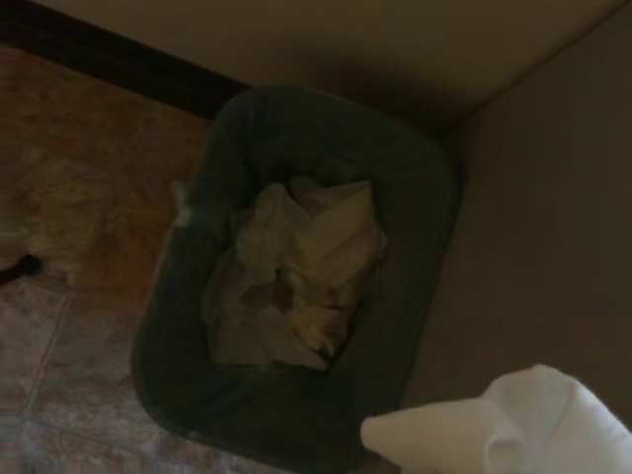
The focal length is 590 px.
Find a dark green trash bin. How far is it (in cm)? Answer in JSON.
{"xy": [419, 208], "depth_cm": 68.3}
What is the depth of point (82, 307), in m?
0.932
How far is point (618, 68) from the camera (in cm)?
43.6
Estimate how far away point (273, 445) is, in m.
0.576
